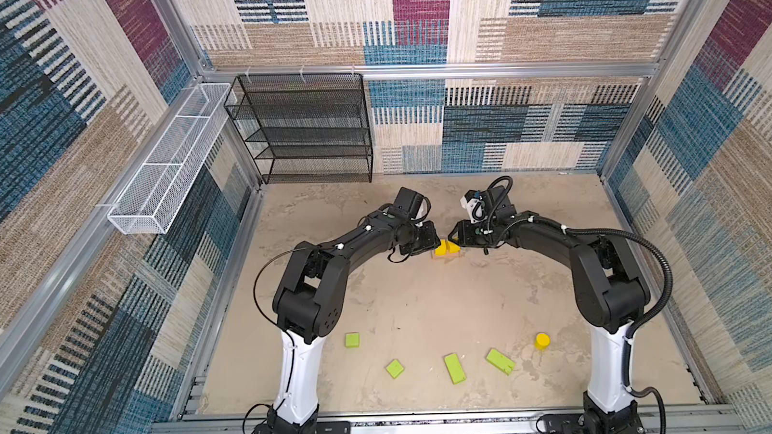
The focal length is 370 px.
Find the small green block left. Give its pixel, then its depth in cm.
(352, 339), 87.3 cm
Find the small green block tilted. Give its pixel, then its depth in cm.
(394, 368), 83.4 cm
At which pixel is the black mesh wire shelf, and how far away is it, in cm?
(296, 128), 112.2 cm
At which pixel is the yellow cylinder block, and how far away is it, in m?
(543, 339), 0.857 m
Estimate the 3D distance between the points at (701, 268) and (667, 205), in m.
0.190
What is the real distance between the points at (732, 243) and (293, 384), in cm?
91.0
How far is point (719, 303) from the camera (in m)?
0.808
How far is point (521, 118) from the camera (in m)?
1.116
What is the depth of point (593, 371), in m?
0.649
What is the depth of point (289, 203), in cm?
116.2
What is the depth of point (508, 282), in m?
0.985
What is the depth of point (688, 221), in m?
0.895
